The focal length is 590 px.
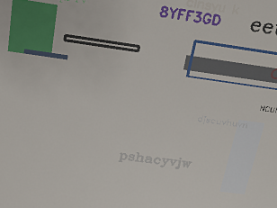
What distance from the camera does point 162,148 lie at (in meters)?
0.203

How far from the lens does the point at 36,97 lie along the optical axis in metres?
0.192

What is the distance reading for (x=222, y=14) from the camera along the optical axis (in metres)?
0.187

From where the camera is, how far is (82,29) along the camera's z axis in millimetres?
185
